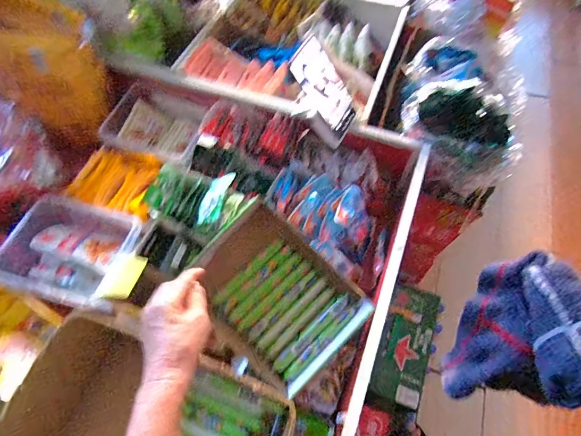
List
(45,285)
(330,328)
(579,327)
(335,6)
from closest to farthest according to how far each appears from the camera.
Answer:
(579,327) → (330,328) → (45,285) → (335,6)

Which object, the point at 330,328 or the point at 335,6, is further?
the point at 335,6

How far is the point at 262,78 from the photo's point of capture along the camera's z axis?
2.551ft

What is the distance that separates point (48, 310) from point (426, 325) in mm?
771

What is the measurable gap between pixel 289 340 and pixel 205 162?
35.6cm

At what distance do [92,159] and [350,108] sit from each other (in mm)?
515

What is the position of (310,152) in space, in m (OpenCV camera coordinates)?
(0.040, -0.128, 0.713)

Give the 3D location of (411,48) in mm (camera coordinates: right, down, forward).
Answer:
(293, -413, 882)

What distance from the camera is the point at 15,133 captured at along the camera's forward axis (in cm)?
64.6

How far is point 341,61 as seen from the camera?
0.863m

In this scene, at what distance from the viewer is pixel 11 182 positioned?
24.68 inches

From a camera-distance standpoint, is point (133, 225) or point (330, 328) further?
point (133, 225)

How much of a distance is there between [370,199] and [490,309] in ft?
1.199

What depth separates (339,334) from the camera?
1.807 feet

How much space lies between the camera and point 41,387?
44.8cm

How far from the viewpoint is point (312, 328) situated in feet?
1.819

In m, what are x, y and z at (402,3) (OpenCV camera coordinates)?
(0.280, -0.538, 0.911)

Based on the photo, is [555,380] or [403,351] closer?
[555,380]

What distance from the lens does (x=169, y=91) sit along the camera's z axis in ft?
2.737

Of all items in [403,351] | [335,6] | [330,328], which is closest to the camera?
[330,328]

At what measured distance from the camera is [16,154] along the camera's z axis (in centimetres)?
64.0

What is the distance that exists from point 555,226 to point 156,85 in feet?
5.864
